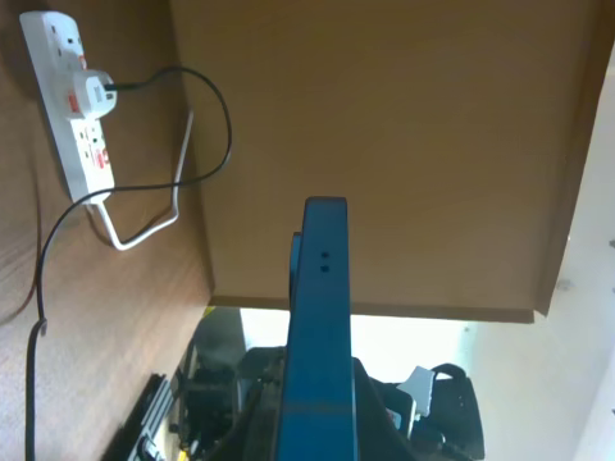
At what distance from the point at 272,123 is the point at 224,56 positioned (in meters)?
0.154

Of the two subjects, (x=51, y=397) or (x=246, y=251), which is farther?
(x=246, y=251)

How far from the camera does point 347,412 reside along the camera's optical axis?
0.068 m

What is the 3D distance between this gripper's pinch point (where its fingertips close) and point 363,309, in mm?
929

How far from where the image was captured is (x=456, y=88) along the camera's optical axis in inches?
30.25

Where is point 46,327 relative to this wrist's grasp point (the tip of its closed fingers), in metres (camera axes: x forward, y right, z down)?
(0.365, -0.286, 0.071)

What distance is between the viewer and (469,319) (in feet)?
3.161

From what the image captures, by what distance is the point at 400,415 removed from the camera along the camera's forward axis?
20.4 centimetres

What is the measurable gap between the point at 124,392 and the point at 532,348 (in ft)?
7.789

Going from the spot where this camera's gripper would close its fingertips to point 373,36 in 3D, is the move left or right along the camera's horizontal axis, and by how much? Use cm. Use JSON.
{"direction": "right", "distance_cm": 11.9}

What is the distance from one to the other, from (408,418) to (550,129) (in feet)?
2.504

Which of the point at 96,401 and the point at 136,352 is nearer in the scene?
the point at 96,401

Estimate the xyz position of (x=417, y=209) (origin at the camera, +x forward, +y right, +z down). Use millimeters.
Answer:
(878, 234, -45)

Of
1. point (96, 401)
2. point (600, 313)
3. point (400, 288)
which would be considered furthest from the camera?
point (600, 313)

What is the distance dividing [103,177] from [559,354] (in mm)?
2606

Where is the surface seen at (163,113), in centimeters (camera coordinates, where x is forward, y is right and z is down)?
(74.3, -25.3, -20.7)

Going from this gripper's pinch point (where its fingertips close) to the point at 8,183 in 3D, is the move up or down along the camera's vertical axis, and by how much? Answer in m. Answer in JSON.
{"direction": "up", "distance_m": 0.079}

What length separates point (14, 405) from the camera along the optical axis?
414 millimetres

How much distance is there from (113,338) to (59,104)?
317 millimetres

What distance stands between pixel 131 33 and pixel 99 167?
25.3cm

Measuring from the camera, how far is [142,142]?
67.5 centimetres

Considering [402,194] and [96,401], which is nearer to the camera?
[96,401]

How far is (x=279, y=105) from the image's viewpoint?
832 mm

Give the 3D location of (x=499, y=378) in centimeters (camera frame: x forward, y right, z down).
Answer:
(244.3, 115.6, 89.2)

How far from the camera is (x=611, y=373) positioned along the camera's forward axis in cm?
231.6

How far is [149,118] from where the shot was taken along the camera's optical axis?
69.5 centimetres

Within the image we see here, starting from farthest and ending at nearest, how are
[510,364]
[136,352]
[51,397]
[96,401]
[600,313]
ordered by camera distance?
[510,364] > [600,313] > [136,352] > [96,401] > [51,397]
